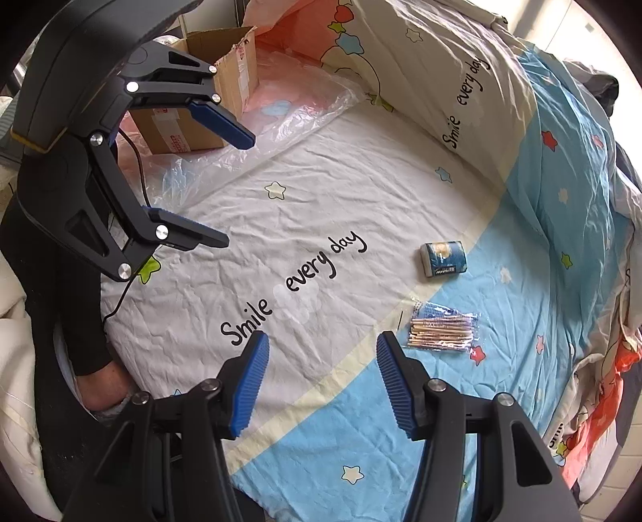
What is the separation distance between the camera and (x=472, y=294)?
0.31 meters

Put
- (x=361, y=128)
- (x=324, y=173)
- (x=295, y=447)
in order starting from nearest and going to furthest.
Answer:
(x=295, y=447) → (x=324, y=173) → (x=361, y=128)

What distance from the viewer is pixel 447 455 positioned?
4.6 centimetres

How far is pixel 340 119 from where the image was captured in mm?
384

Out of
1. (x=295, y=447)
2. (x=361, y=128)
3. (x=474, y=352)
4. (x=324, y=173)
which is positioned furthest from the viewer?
(x=361, y=128)

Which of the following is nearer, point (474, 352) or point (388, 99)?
point (474, 352)

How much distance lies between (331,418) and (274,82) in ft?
2.03

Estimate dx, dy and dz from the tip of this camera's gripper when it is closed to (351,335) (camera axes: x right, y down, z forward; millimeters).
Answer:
(34, 36, 154)

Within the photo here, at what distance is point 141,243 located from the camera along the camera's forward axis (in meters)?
0.10

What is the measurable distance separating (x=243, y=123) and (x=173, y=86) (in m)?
0.33

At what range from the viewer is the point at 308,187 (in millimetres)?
335

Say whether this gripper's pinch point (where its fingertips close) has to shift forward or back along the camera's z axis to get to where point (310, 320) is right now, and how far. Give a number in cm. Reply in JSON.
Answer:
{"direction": "forward", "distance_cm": 15.6}

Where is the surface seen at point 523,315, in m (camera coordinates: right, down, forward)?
(0.336, 0.068, 0.301)

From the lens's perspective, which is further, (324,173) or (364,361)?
(324,173)

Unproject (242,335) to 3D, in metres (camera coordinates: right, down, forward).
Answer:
(-0.094, 0.072, 0.277)

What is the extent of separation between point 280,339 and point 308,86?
1.581 feet

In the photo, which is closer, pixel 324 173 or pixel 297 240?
pixel 297 240

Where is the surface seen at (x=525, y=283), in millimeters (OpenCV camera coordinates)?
(354, 15, 317)

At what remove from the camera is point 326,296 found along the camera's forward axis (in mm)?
294

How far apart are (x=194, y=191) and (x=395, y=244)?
283 mm

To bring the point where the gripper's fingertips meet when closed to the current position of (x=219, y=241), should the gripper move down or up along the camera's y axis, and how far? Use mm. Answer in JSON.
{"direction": "up", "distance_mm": 56}

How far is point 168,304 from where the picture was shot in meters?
0.28

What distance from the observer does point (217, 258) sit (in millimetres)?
299

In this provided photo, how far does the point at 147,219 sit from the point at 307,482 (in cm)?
32.1

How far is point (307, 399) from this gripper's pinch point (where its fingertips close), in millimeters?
170

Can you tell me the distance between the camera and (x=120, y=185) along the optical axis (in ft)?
0.26

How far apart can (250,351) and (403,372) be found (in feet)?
0.21
